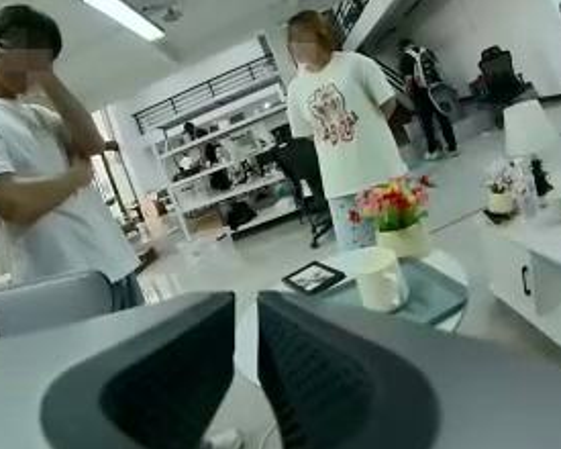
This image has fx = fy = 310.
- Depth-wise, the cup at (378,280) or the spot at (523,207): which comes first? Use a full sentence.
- Comparing the cup at (378,280) with the spot at (523,207), the nearer to the camera is the cup at (378,280).
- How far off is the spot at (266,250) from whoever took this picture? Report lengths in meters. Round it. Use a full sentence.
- From the lens, the spot at (266,250) is about 3.39 metres away.
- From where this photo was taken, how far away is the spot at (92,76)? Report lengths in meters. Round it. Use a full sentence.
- The camera is separated from the spot at (92,76) by 3.30 metres.
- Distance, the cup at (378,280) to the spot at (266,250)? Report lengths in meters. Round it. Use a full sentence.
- As the crow flies, the cup at (378,280) to the spot at (266,250) is 2.86 metres.
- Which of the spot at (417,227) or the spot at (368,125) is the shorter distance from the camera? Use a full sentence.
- Looking at the spot at (417,227) and the spot at (368,125), what sits nearer the lens is the spot at (417,227).
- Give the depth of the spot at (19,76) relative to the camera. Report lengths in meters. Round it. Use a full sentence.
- The camera sees the spot at (19,76) at a depth of 0.55 metres.
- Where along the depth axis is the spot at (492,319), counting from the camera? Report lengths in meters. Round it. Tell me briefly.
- The depth at the spot at (492,319) is 1.20 metres.
